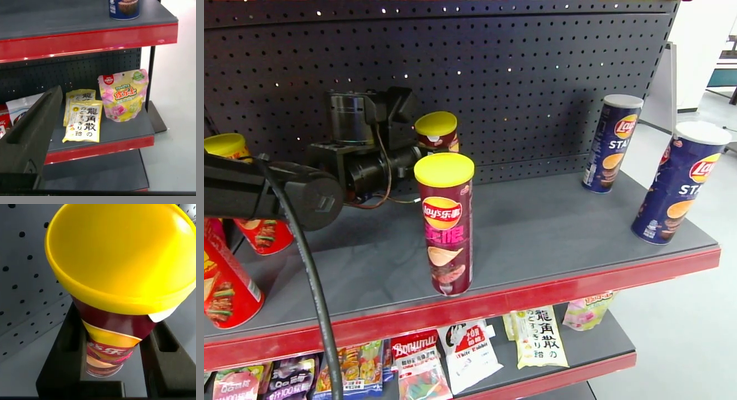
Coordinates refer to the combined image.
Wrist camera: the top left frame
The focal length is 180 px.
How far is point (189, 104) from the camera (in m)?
1.592
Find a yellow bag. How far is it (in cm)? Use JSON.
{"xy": [83, 113], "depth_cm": 72.7}
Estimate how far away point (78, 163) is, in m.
1.031
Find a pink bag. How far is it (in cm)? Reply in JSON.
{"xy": [123, 93], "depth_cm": 65.5}
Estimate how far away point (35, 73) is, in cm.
78.0
